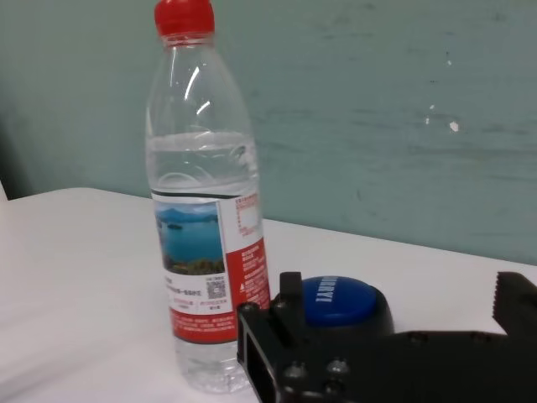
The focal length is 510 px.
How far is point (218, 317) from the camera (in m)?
0.287
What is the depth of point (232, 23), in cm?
62.6
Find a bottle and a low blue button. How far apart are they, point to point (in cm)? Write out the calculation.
Bottle: at (200, 147), depth: about 27.1 cm
Low blue button: at (336, 301), depth: about 33.0 cm
Gap in the image plane: about 12.3 cm
Depth gap = 33.0 - 27.1 = 5.9 cm
Distance = sqrt(gap in the image plane^2 + depth gap^2) = sqrt(12.3^2 + 5.9^2) = 13.6 cm
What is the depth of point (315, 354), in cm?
11.3
